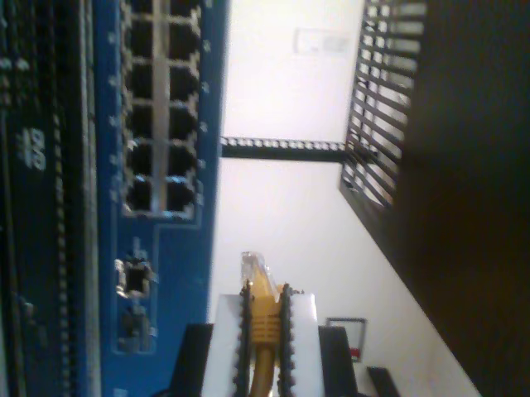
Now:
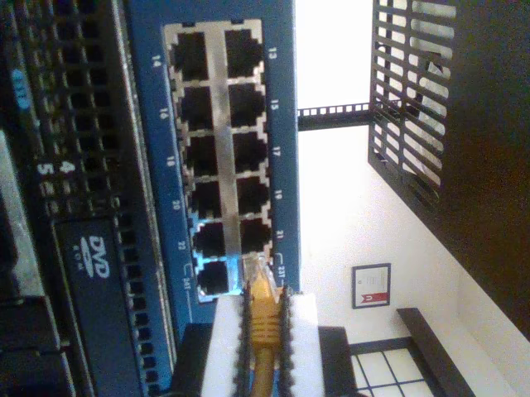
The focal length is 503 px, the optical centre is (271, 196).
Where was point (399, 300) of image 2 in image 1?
[371, 358]
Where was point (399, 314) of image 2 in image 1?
[369, 373]
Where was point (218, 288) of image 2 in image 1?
[140, 205]
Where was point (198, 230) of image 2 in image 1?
[129, 148]
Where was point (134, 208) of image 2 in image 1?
[73, 110]
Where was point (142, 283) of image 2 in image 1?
[72, 181]
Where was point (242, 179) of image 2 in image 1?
[171, 109]
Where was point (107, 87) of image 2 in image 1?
[64, 3]
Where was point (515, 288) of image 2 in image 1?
[435, 294]
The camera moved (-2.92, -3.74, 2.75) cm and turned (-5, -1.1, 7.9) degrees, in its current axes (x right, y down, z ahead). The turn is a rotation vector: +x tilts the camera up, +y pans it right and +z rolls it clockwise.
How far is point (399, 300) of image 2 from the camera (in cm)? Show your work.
In image 1: (371, 358)
Lens distortion: small
Corrected for the turn = (371, 358) rotated by (5, 1.1, -7.9) degrees = (397, 296)
Parallax in y = 296 - 300 = -4 px, too small to triangulate
Depth by eye ~ 481.3 cm
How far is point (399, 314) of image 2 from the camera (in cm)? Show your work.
In image 1: (369, 373)
Lens distortion: small
Corrected for the turn = (369, 373) rotated by (5, 1.1, -7.9) degrees = (396, 310)
Parallax in y = 310 - 314 = -4 px, too small to triangulate
Depth by eye ~ 492.0 cm
